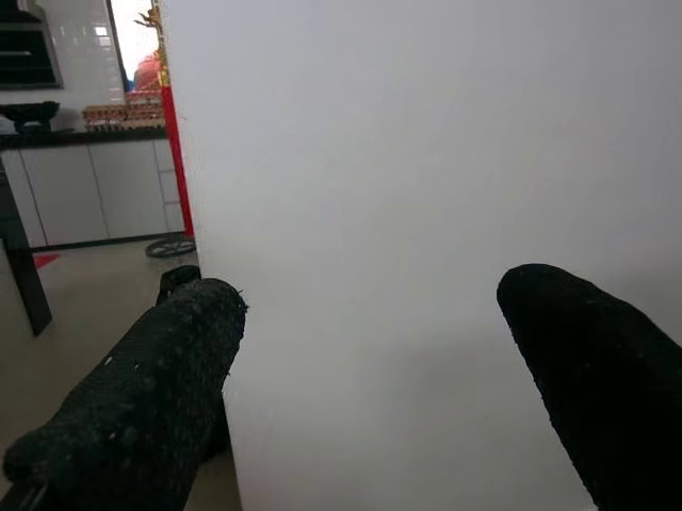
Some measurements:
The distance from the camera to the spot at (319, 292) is 56.7 cm.
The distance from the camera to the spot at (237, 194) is 49.7 cm.
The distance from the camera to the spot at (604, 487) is 6.9 cm.
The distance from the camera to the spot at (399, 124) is 51.9 cm.
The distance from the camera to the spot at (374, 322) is 60.4 cm.
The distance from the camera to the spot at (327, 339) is 59.6 cm.
